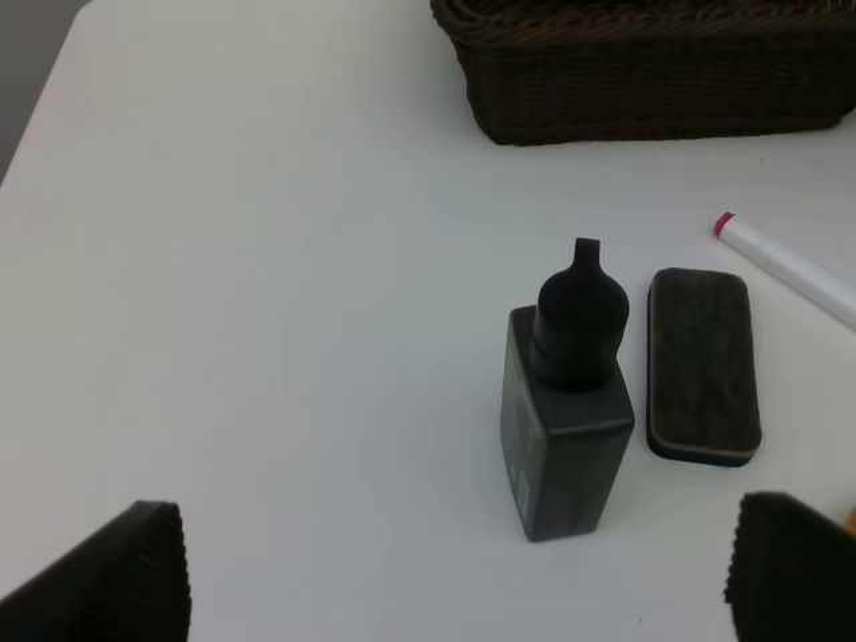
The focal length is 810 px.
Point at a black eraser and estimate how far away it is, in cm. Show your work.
Location: (702, 364)
Endpoints: (646, 367), (755, 367)
Span in the image = 755 - 646 = 109 px
Actual span ≈ 5.2 cm
Depth = focal length × actual span / span in the image = 810 × 5.2 / 109 = 38.6 cm
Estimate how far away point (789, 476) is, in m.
0.395
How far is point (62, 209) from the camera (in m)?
0.511
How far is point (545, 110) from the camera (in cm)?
50.5
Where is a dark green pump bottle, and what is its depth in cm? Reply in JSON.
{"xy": [569, 401], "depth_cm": 30.0}
